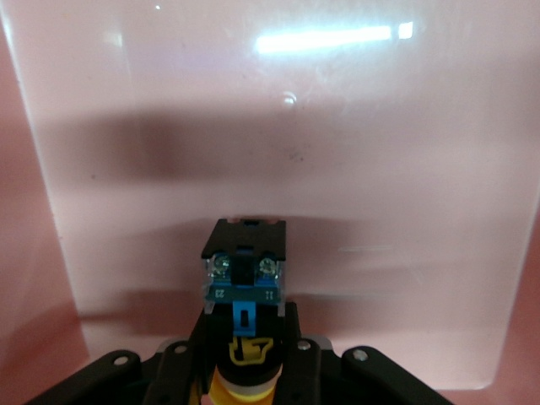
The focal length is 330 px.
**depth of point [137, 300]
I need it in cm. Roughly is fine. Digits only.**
17

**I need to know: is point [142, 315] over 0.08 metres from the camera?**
yes

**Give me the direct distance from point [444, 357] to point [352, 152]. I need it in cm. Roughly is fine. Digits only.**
12

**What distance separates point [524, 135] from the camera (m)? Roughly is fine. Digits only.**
0.13

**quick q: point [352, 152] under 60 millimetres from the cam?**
no

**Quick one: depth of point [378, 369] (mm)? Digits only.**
102

